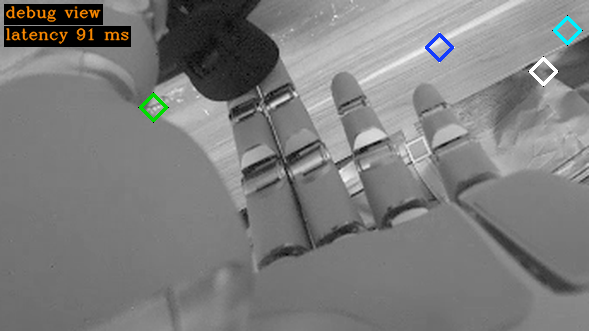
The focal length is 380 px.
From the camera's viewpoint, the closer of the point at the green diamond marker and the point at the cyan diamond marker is the point at the green diamond marker.
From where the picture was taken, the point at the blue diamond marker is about 30.9 centimetres away.
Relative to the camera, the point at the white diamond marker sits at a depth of 43.3 centimetres.
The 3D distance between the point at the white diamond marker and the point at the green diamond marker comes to 43.6 centimetres.
